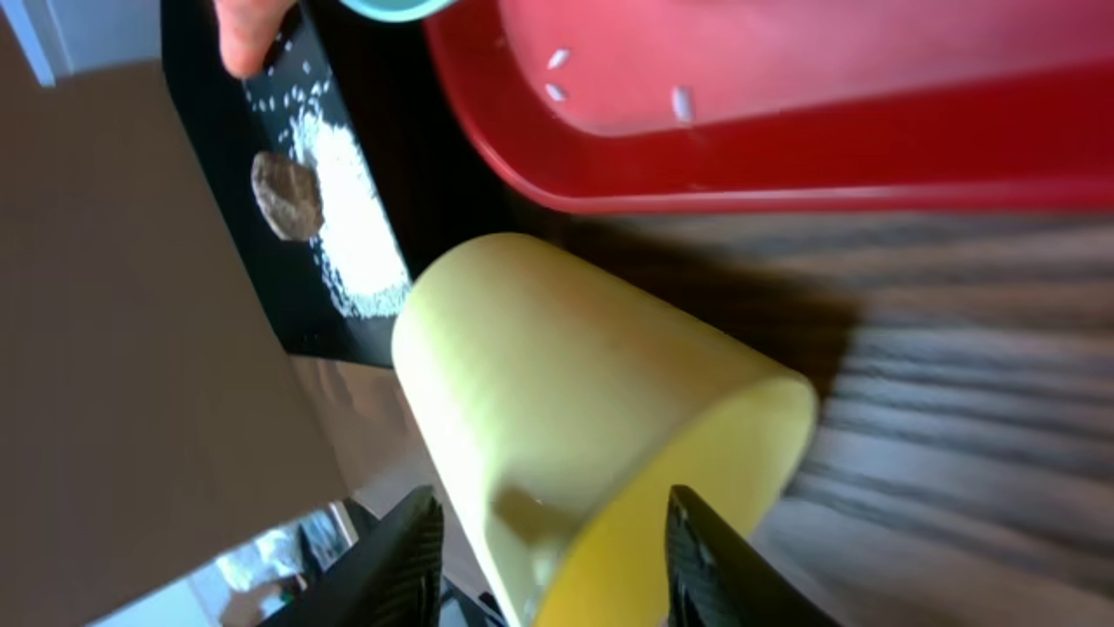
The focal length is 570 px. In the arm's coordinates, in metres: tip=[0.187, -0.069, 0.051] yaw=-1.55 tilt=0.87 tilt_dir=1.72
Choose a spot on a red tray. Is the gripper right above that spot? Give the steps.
Red tray: pixel (879, 103)
Spot straight below the gripper: (552, 514)
Offset right in the picture ≈ 0.013 m
Offset up in the picture ≈ 0.062 m
Picture right, in the arm's axes = (cos(yaw), sin(yaw)) = (cos(-1.55), sin(-1.55)) = (0.021, -1.000)
Picture up, in the arm's axes = (-sin(yaw), cos(yaw)) = (1.000, 0.021)
Move = offset right × picture right + offset up × picture up = 0.013 × (0.021, -1.000) + 0.062 × (1.000, 0.021) = (0.062, -0.012) m
Target = tip + move = (0.187, -0.069) + (0.062, -0.012) = (0.249, -0.081) m
Length of the move = √(0.062² + (-0.012)²) = 0.063 m
Lined up (within 0.02 m)? 0.063 ≥ 0.02, so no
